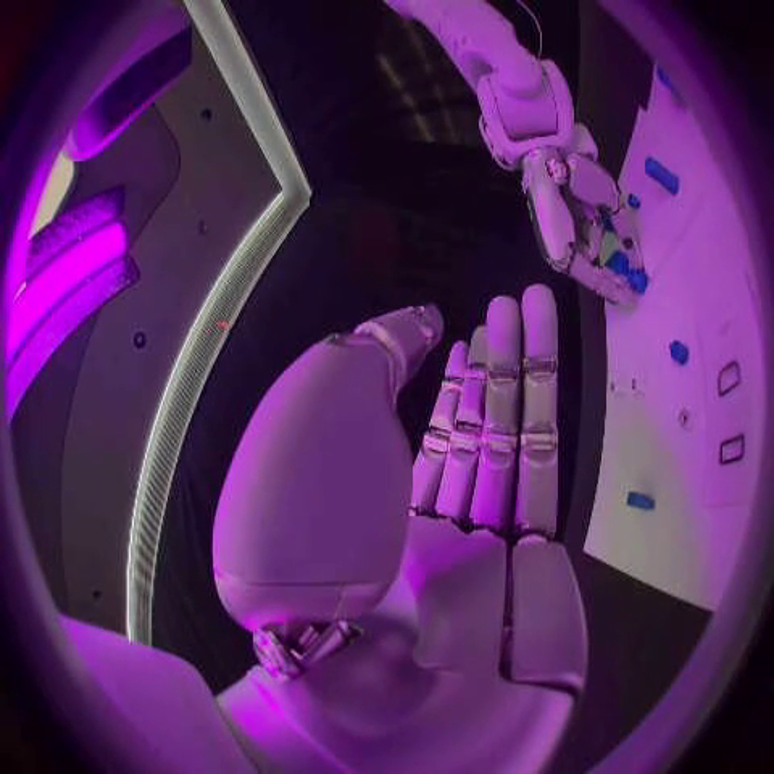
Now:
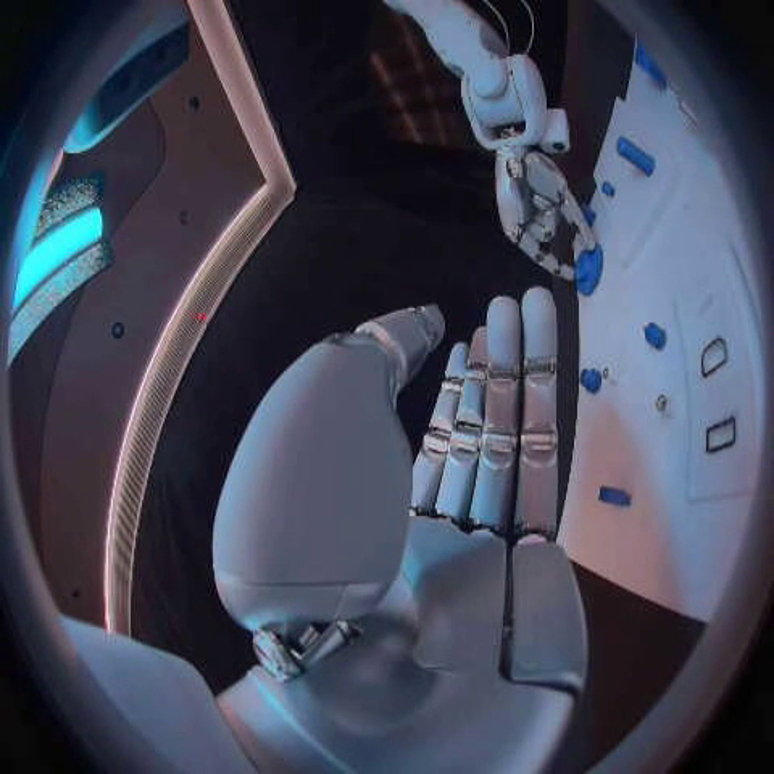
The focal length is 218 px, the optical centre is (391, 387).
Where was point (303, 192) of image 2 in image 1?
[319, 198]
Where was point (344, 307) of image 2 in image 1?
[366, 312]
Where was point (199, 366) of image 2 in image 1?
[220, 373]
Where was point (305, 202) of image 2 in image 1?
[321, 207]
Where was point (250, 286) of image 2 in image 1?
[270, 292]
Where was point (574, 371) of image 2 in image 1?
[601, 381]
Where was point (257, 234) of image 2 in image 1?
[275, 241]
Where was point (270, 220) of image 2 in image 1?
[287, 226]
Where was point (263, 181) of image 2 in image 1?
[279, 188]
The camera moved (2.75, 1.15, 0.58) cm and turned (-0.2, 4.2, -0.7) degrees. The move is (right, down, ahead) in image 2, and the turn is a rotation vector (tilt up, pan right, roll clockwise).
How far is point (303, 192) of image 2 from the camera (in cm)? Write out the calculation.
Same point in image 1: (319, 198)
Lens distortion: too large to triangulate
Estimated depth: about 114.5 cm
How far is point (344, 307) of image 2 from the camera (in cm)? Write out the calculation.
Same point in image 1: (366, 312)
Lens distortion: too large to triangulate
Estimated depth: about 79.9 cm
